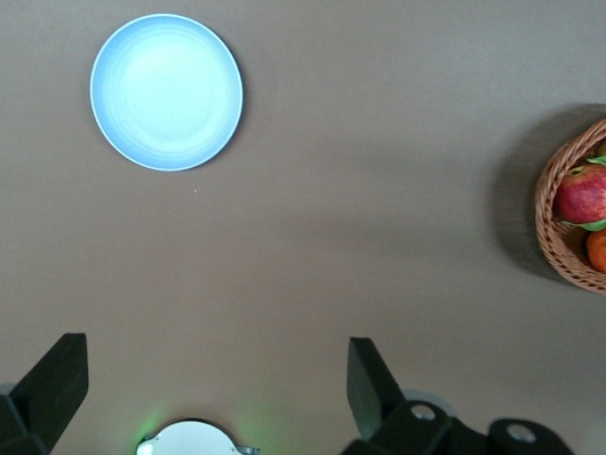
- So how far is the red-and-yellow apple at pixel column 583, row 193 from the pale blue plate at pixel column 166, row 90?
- approximately 53.6 centimetres
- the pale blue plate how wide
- approximately 20.1 centimetres
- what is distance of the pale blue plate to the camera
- approximately 59.1 centimetres
